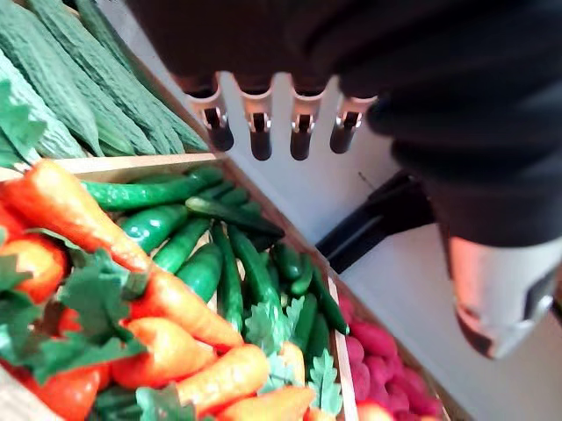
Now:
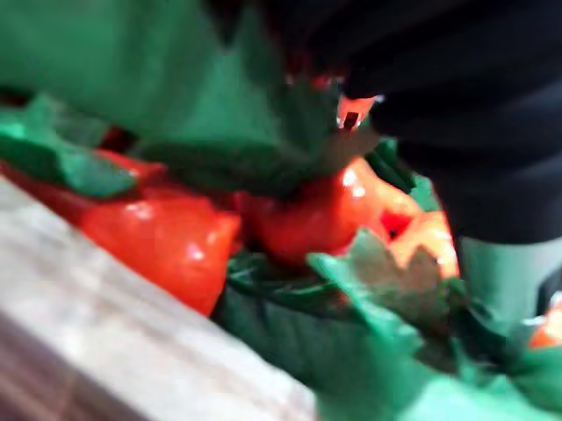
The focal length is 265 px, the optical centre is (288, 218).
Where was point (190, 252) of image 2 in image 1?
[75, 394]
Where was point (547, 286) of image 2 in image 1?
on the gripper
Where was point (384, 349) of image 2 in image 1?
out of view
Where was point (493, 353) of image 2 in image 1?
out of view
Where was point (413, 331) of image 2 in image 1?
out of view
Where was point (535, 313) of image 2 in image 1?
on the gripper
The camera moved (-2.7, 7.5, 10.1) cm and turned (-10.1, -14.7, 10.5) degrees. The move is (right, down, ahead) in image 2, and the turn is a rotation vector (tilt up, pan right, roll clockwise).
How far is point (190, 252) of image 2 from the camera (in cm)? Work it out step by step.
In image 1: (75, 394)
Lens distortion: small
With the camera's turn undone = (75, 394) rotated by (10.1, 14.7, -10.5) degrees = (205, 338)
Parallax in y = 338 − 252 = 86 px
Pixels from centre = 338 − 218 = 120 px
Depth = (focal length × move down − pixels from centre × move ahead) / parallax = (265 × 7.5 − 120 × 10.1) / 86 = (1987.5 − 1212) / 86 = 775.5 / 86 = 9.0 cm
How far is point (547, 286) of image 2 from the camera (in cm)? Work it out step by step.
In image 1: it moves with the camera, so can't triangulate
Estimated depth ≈ 6.7 cm
